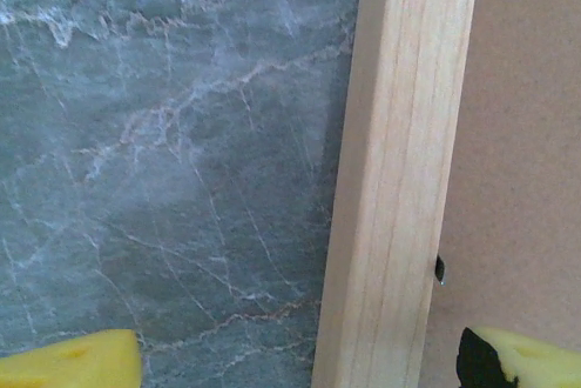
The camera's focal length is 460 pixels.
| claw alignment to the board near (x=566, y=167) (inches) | right: 3 / up: 1 |
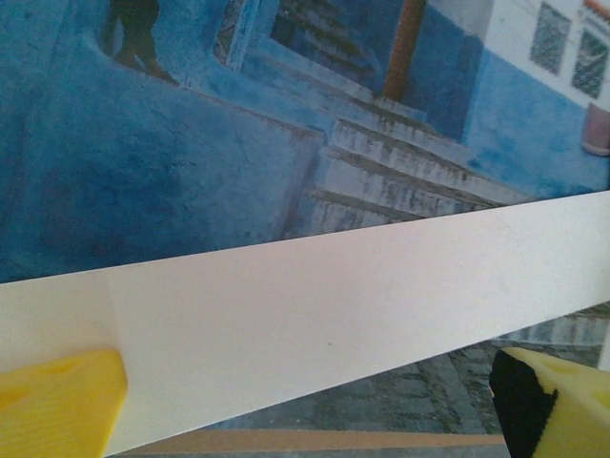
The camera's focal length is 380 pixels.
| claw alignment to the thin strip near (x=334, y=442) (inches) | right: 0 / down: 2 |
